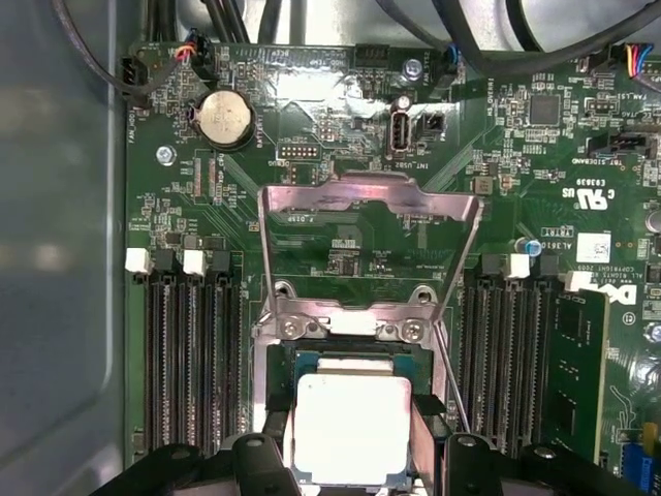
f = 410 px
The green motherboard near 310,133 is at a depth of 16 centimeters.
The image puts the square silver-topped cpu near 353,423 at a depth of 15 centimeters.
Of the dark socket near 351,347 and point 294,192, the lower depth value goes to point 294,192.
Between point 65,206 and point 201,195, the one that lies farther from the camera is point 201,195.
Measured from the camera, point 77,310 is 14 centimeters away.
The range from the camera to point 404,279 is 16 centimeters.
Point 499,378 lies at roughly 16 centimeters from the camera.
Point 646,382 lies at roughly 16 centimeters from the camera.
